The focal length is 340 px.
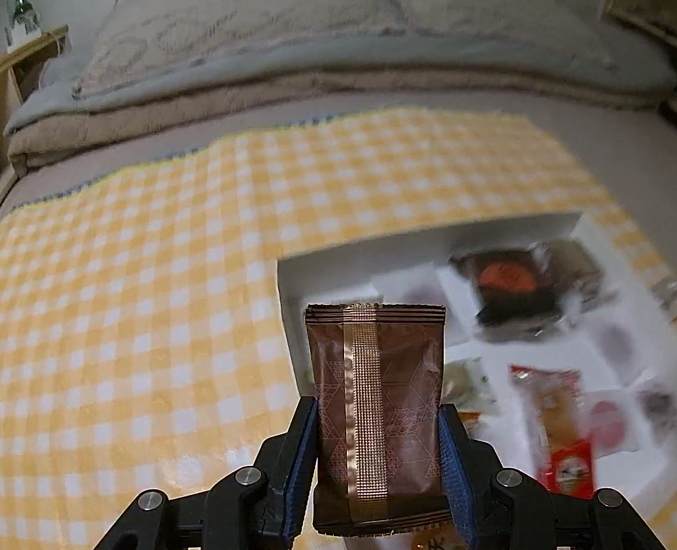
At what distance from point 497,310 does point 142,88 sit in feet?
2.53

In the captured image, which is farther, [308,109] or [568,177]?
[308,109]

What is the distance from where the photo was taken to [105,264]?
1.150ft

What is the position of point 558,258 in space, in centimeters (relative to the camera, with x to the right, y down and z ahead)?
(22.7, -2.5, 31.8)

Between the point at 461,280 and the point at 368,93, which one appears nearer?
the point at 461,280

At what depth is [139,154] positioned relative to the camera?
1.822 ft

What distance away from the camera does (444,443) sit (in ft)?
0.29

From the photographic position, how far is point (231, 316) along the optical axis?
0.982 ft

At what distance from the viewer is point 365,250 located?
305mm

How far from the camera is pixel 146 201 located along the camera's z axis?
422 mm

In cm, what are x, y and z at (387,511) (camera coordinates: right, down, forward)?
(1.3, 6.9, 8.6)

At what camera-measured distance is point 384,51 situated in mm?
671

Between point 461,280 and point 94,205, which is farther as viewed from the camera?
point 94,205

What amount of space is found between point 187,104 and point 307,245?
0.53 meters

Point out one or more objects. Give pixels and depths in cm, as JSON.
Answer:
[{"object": "white tray", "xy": [293, 290], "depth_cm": 30.6}, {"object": "brown snack packet", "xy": [377, 407], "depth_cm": 9.8}]

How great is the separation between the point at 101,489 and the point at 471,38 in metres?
1.02

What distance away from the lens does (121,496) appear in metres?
0.19

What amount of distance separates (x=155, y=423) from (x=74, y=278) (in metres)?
0.23
